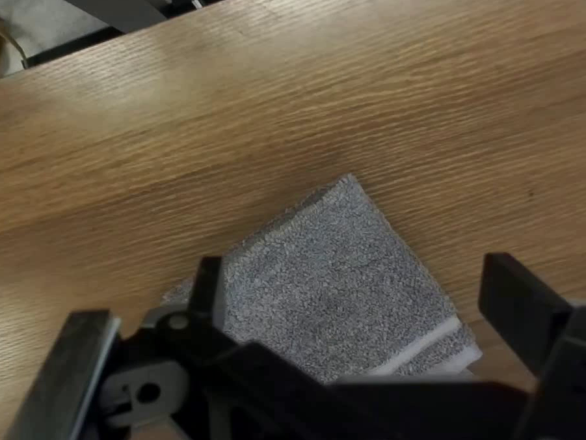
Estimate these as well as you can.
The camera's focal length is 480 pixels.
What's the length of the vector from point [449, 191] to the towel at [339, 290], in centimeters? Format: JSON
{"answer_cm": 11.0}
